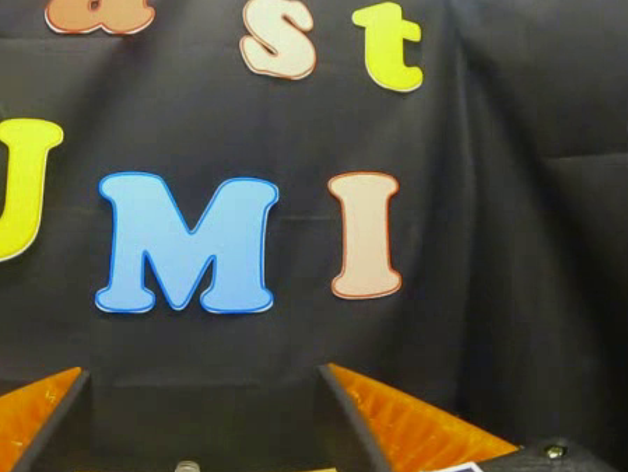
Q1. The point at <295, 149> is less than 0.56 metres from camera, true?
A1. No

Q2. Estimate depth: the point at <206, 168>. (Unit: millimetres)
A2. Maybe 816 millimetres.

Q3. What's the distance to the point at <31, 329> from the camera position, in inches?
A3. 26.6 inches.

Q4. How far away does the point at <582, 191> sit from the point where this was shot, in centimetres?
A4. Depth: 79.0 centimetres.

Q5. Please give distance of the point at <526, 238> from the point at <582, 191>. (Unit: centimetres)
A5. ~17.4 centimetres

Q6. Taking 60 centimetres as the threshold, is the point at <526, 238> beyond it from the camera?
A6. Yes

